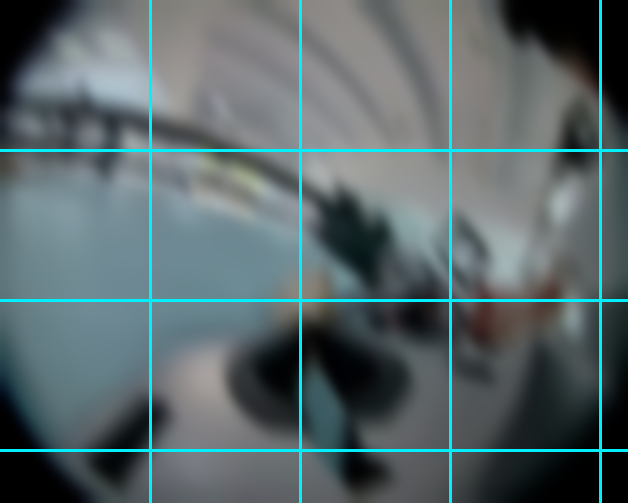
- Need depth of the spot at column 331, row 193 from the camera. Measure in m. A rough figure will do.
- 5.8 m
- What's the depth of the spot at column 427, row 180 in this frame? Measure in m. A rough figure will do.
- 3.4 m
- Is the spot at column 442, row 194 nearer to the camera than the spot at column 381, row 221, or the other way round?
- The spot at column 381, row 221
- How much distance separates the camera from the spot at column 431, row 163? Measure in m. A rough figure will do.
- 3.1 m
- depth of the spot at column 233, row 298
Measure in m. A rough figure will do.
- 0.2 m
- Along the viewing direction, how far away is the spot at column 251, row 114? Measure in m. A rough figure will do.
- 3.8 m
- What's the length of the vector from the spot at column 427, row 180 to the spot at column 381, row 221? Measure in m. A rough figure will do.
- 3.6 m
